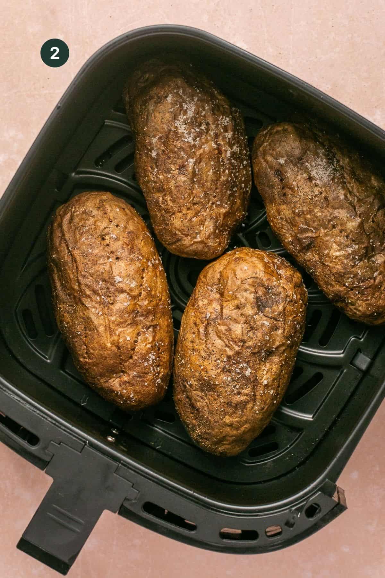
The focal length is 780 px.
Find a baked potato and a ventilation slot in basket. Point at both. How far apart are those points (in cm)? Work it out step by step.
Baked potato: at (111, 299), depth ≈ 43.3 cm
Ventilation slot in basket: at (168, 517), depth ≈ 43.2 cm
Gap in the image plane ≈ 12.5 cm
Depth gap = 43.3 - 43.2 = 0.1 cm
Distance = √(gap in the image plane² + depth gap²) = √(12.5² + 0.1²) = 12.5 cm
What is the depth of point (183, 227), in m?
0.447
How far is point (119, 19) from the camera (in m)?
0.497
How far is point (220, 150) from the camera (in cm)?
44.1
